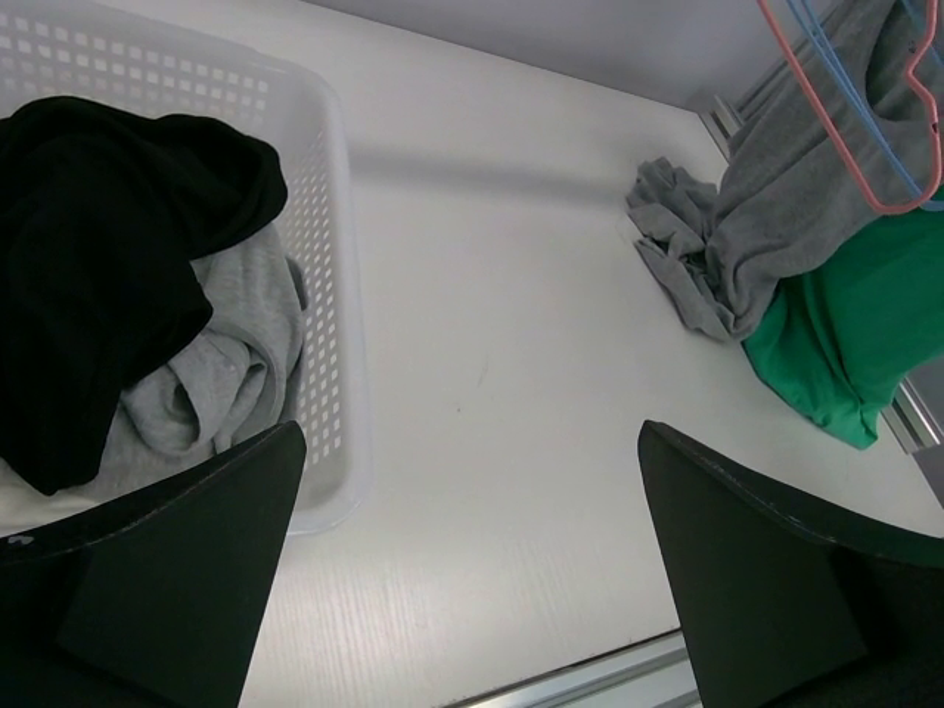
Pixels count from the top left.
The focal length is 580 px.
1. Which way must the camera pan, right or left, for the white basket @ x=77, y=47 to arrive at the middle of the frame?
left
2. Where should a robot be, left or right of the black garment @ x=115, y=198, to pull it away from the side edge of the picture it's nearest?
right
